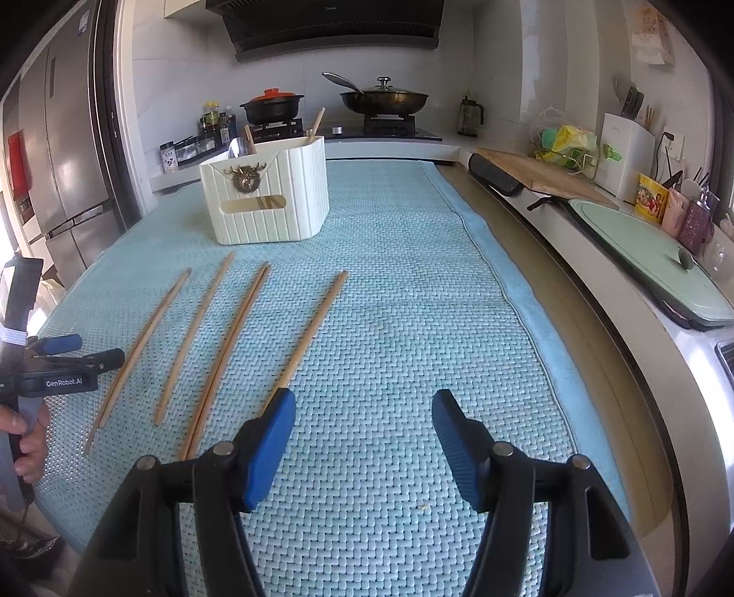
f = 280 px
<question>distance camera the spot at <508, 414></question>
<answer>170mm</answer>
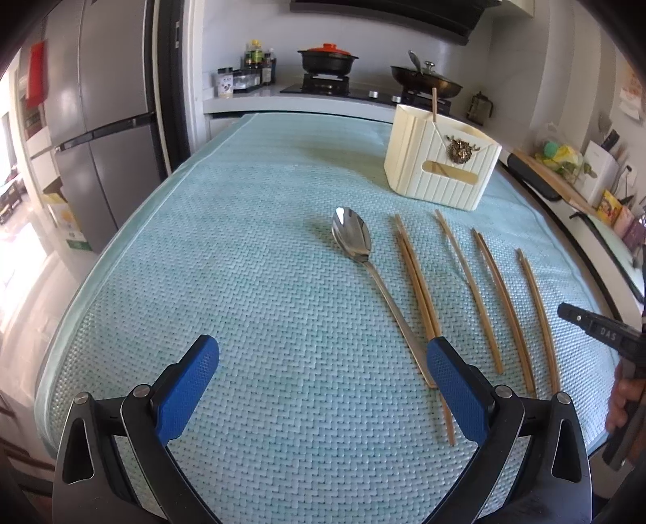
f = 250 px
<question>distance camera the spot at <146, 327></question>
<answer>169mm</answer>
